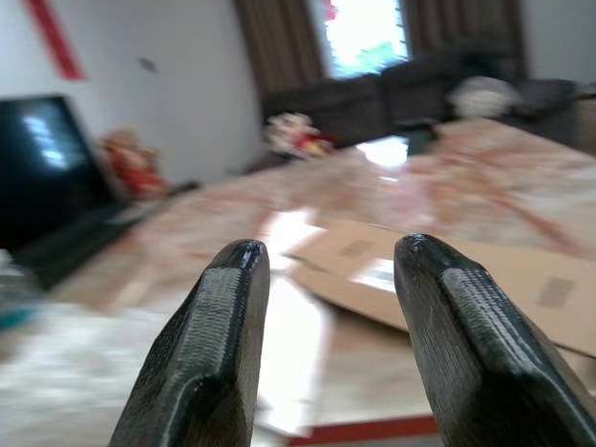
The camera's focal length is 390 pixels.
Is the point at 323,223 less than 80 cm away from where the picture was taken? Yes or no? Yes
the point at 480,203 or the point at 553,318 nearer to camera The point at 553,318
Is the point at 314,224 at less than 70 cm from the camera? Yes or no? Yes
